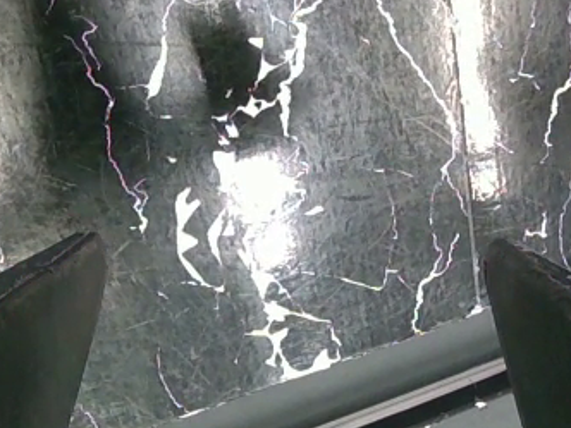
So is the spot at (258, 42) further from the camera than 10 centimeters, would you say? Answer: yes
Who is nearer to the camera, the spot at (16, 97) or the spot at (540, 313)? Answer: the spot at (540, 313)
From where this photo was taken, how far away is the spot at (253, 105), in cm? Answer: 21.6 centimeters
Tell me the distance between the camera and the spot at (460, 226). Give it in cm. Answer: 25.4 centimeters
camera to the spot at (306, 107) distance pls
Give it in cm. Answer: 22.1 centimeters
is the camera less than 13 centimeters away from the spot at (2, 427) Answer: yes
